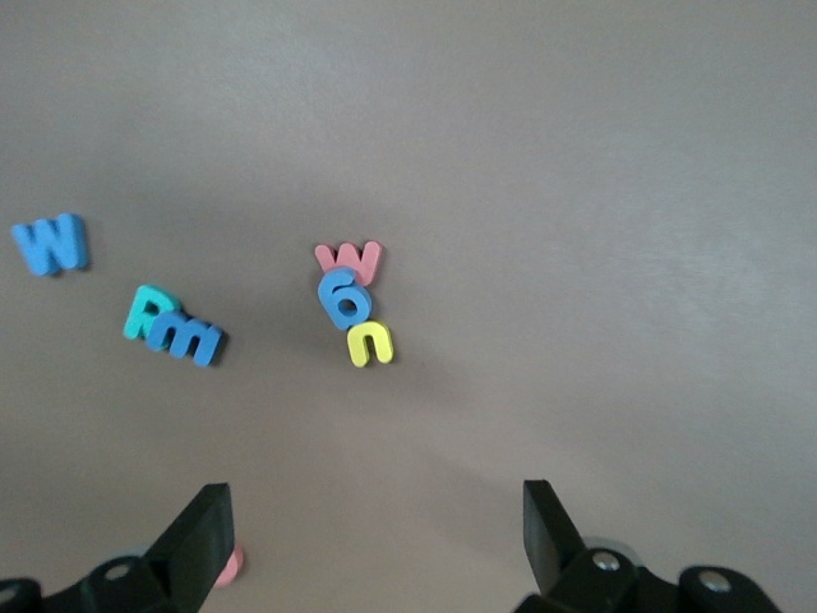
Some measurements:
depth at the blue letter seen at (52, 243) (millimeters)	280
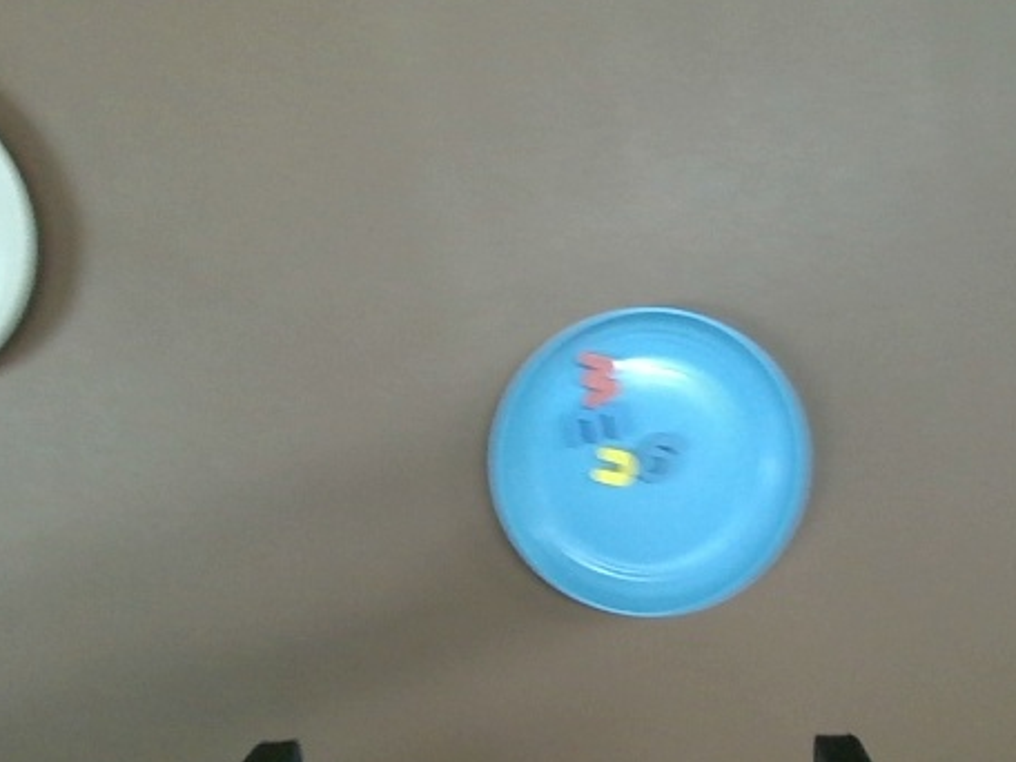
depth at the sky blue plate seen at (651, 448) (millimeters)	559
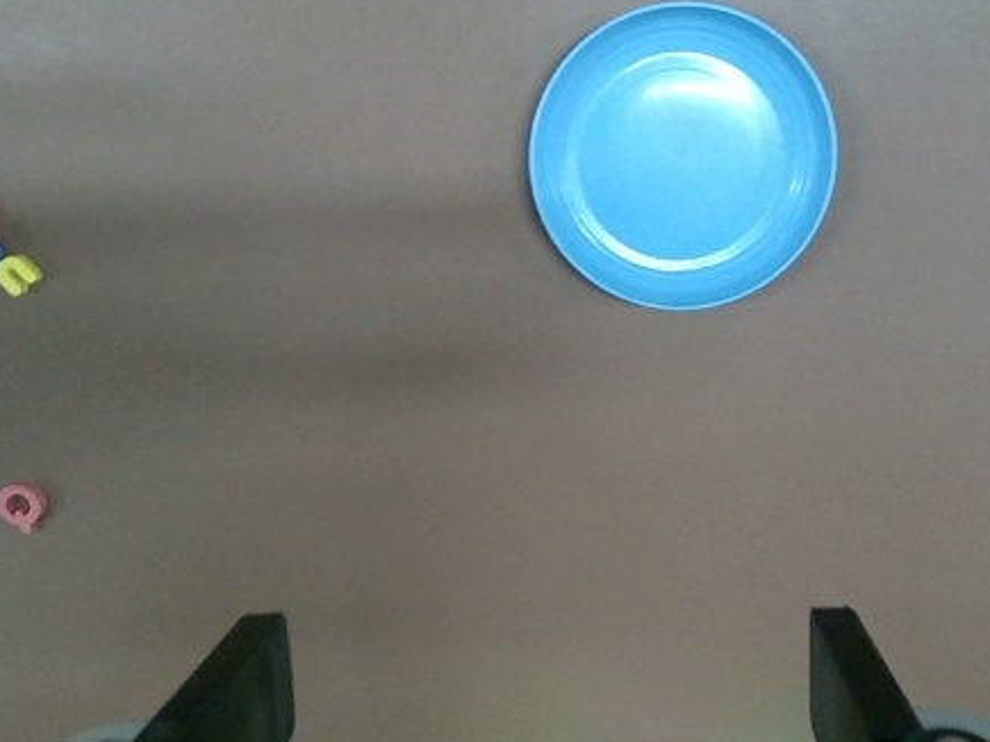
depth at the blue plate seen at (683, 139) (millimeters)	581
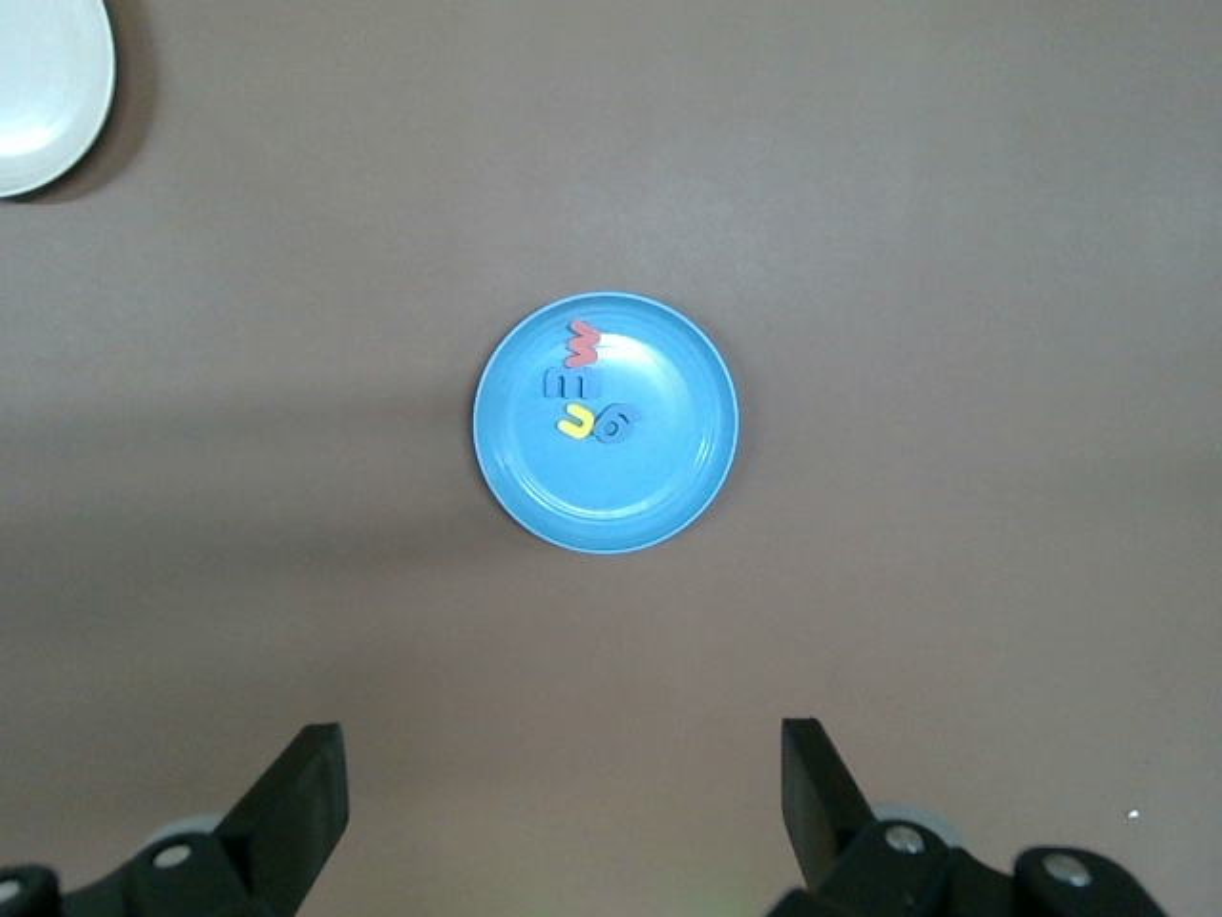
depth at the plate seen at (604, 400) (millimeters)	566
